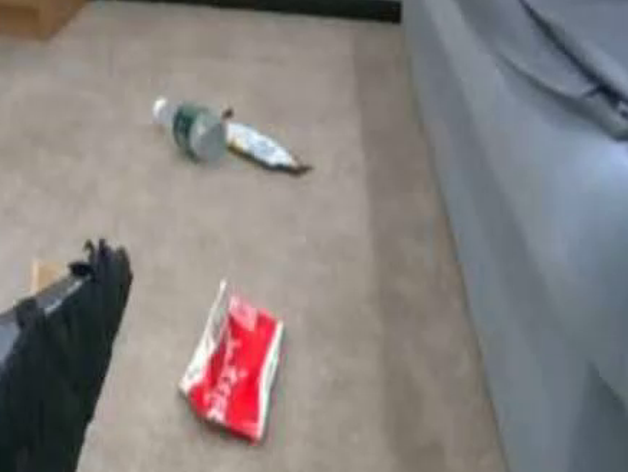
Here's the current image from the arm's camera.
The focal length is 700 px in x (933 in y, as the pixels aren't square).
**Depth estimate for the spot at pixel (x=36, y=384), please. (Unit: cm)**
8.9

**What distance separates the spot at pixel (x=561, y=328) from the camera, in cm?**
52.1

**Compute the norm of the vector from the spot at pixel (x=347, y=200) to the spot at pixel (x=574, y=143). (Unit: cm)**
63.9

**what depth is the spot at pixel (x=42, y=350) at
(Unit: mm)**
90

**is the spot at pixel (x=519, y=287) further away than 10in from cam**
yes

